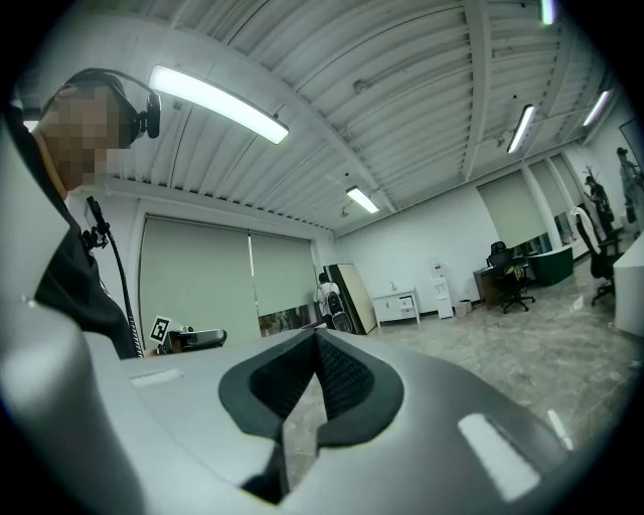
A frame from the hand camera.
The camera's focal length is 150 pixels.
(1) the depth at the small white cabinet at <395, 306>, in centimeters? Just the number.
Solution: 325
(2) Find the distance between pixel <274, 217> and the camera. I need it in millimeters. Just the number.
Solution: 3105
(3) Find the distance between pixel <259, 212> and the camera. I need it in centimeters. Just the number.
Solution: 283
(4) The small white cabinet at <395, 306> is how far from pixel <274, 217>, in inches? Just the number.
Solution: 135
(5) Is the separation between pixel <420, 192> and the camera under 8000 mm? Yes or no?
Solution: yes
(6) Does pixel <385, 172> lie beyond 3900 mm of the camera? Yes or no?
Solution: no
